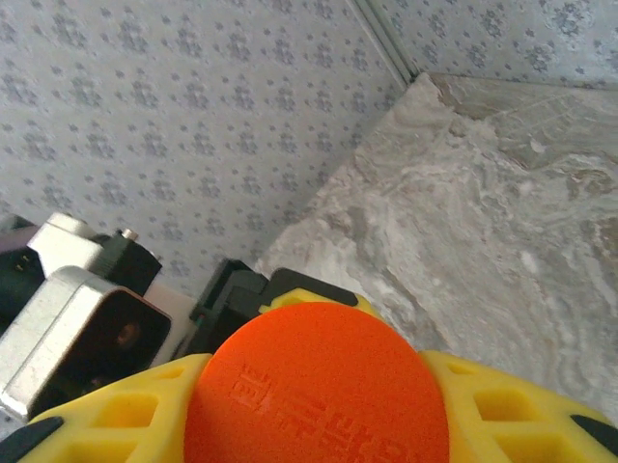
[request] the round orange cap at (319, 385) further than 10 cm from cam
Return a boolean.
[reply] false
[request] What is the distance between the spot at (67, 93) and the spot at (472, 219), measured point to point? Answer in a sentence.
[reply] Taking depth into account, the spot at (67, 93) and the spot at (472, 219) are 64.7 cm apart.
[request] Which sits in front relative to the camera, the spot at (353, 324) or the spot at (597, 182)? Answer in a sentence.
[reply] The spot at (353, 324) and the spot at (597, 182) differ in depth, and the closer of them is the spot at (353, 324).
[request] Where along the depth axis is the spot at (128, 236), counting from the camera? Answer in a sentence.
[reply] In camera coordinates, the spot at (128, 236) has a depth of 12.9 cm.
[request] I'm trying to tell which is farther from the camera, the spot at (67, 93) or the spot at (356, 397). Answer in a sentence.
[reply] Between the spot at (356, 397) and the spot at (67, 93), the one that lies farther from the camera is the spot at (67, 93).
